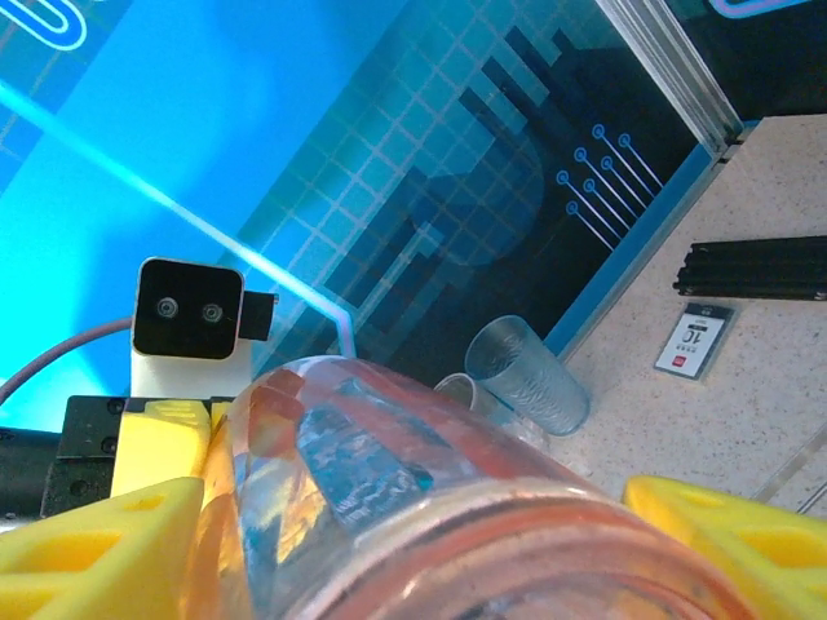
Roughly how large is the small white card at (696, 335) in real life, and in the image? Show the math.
Physical size ≈ 8.1 cm
Edges: (675, 374), (713, 306)
Apparent size = √((713 − 675)² + (374 − 306)²) = 78 px
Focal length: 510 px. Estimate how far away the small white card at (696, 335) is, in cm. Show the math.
Depth = focal length × physical size / apparent size = 510 × 8.1 / 78 = 53.0 cm
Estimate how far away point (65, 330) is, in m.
0.522
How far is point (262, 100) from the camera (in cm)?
51.3
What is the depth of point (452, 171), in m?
0.599
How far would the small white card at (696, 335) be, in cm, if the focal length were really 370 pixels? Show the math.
Depth = focal length × physical size / apparent size = 370 × 8.1 / 78 = 38.4 cm
